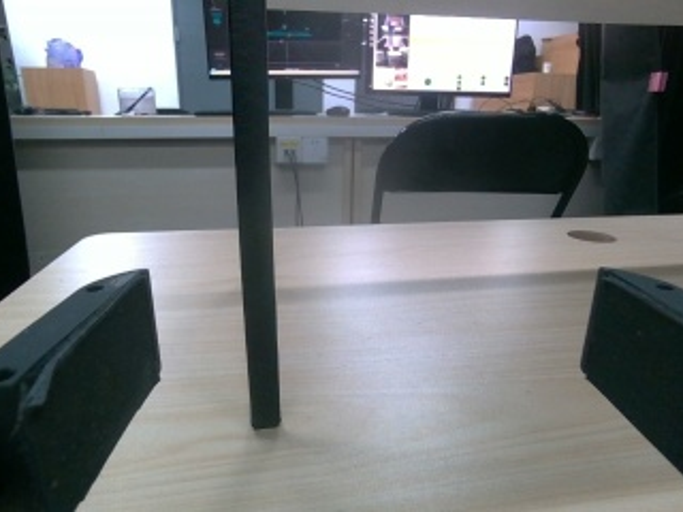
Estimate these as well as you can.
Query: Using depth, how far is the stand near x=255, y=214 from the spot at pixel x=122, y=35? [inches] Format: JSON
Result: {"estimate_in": 173.0}
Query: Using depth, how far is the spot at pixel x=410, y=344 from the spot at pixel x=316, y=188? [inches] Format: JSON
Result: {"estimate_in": 51.6}
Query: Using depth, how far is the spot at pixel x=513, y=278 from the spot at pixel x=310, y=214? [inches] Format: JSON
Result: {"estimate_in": 48.0}
